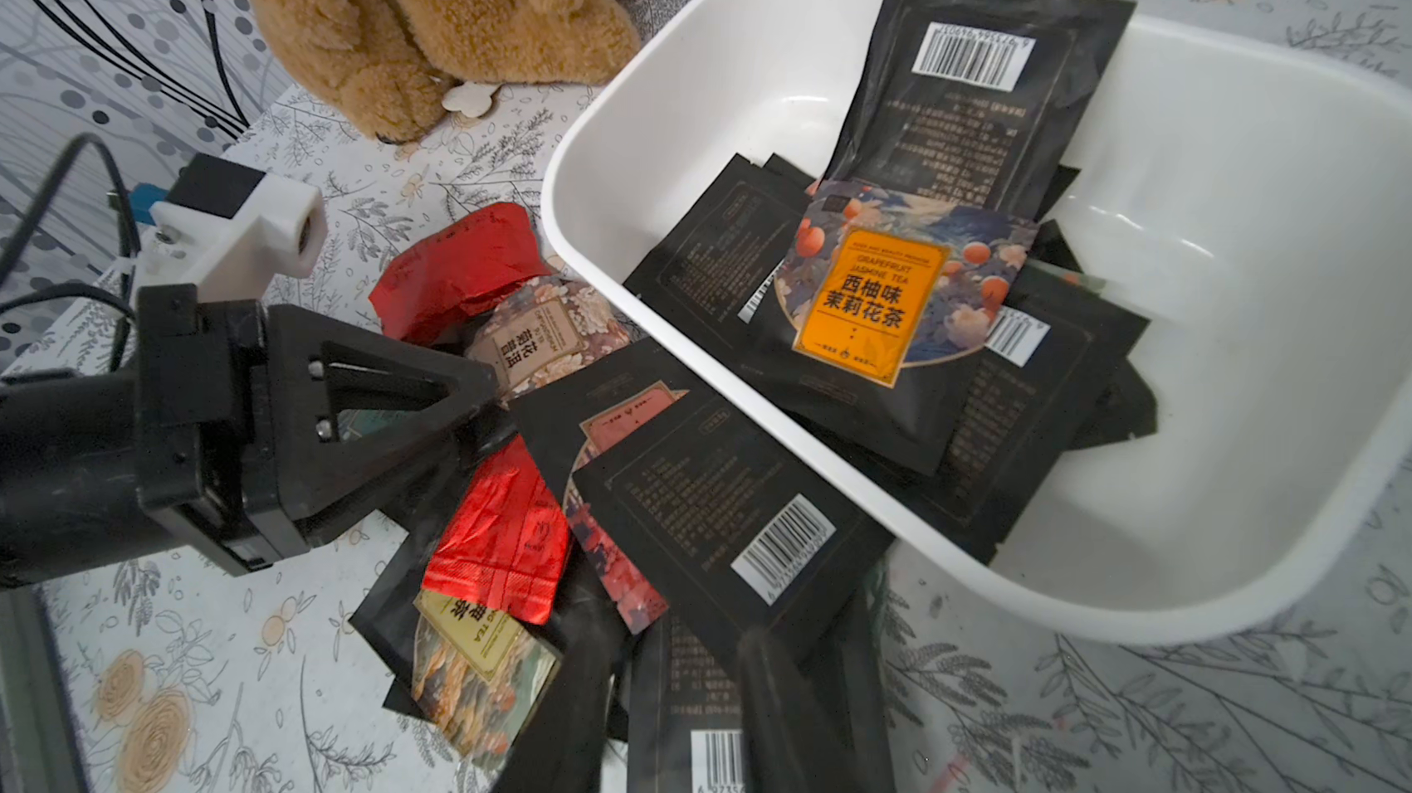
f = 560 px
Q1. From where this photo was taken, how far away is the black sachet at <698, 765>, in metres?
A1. 0.165 metres

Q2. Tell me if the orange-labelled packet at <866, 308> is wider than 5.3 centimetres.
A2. no

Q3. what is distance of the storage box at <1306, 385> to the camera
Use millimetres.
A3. 147 millimetres

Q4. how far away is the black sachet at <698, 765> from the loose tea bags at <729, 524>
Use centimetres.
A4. 6.5 centimetres

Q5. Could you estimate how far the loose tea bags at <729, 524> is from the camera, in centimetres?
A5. 18.2 centimetres

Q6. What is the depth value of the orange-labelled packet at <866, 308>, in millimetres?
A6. 193 millimetres

